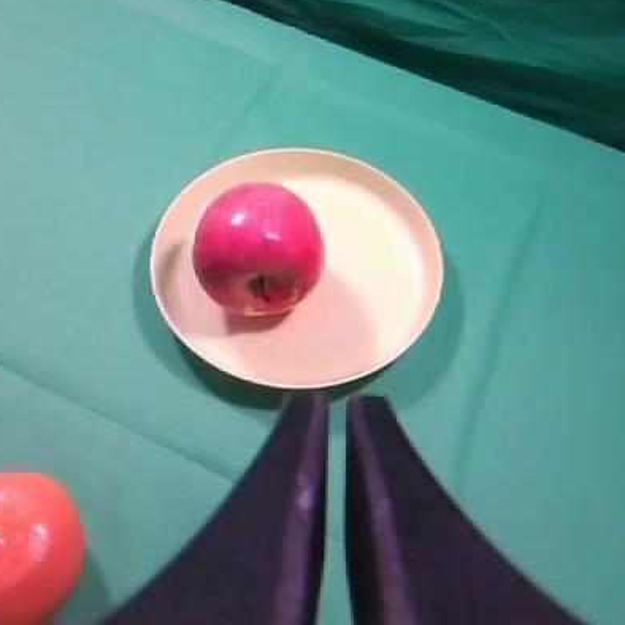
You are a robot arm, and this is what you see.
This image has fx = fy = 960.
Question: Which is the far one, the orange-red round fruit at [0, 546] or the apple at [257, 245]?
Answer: The apple.

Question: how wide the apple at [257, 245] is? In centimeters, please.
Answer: 6.6 cm.

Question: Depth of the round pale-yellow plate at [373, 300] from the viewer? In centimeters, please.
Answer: 54.5 cm.

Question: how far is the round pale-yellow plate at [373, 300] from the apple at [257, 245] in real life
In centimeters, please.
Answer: 10.2 cm.

